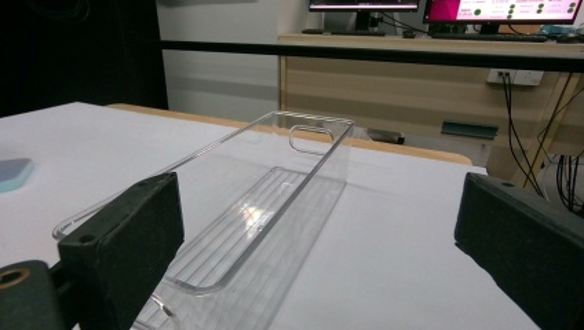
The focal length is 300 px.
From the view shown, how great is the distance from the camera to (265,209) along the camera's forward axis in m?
0.290

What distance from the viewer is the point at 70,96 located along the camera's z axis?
134.5 centimetres

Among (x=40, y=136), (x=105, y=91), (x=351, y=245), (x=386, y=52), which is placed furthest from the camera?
(x=105, y=91)

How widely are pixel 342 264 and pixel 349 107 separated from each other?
4.325 feet

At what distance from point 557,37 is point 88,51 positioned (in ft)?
6.439

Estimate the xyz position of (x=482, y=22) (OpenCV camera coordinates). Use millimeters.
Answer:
(907, -674, 1405)

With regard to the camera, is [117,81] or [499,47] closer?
[499,47]

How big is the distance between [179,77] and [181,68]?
57 millimetres

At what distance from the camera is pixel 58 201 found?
30.0 centimetres

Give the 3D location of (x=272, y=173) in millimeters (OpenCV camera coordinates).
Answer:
(-23, 11, 358)

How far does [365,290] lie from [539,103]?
1.356m

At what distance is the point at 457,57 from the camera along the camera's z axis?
95.3 cm

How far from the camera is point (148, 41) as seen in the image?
1.399m

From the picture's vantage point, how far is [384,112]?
1.414 meters

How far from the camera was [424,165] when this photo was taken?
393mm

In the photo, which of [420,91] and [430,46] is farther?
[420,91]

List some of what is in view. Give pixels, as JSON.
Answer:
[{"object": "clear plastic tray", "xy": [276, 191]}]

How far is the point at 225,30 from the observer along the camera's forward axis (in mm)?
1513
